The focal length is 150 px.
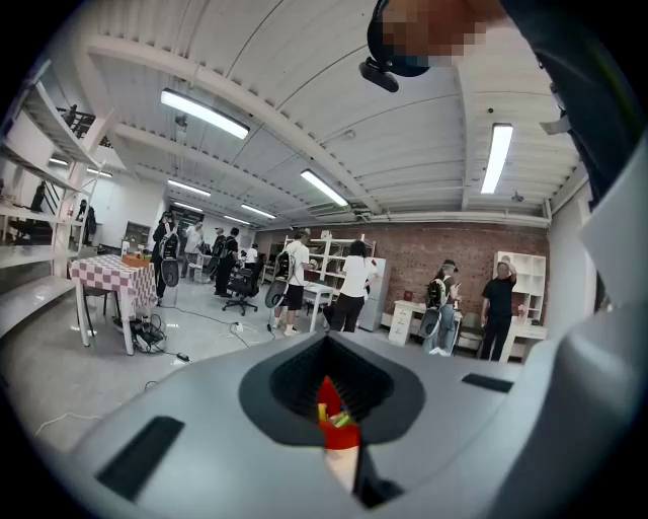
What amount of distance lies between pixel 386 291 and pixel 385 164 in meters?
2.454

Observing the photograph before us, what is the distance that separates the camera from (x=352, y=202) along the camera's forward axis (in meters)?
3.596

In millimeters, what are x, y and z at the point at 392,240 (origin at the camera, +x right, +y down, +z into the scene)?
(1566, -412, 3373)

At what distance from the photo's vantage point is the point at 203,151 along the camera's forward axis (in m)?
2.073

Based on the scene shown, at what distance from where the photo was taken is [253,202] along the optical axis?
453.0 cm

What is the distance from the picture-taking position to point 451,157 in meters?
1.484

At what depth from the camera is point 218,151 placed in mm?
2127

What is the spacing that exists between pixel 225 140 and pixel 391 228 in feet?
12.404

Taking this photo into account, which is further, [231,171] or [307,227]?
[307,227]

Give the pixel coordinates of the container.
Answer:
[338,434]

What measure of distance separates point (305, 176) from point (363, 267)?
1677mm

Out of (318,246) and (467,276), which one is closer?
(467,276)

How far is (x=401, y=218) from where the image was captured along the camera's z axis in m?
3.003

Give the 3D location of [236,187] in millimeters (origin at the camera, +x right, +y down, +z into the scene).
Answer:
(-2372, -1912, 3531)

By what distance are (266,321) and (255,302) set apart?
1.008 metres

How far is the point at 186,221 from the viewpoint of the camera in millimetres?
4416

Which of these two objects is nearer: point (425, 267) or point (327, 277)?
point (425, 267)

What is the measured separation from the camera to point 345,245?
394.6 centimetres
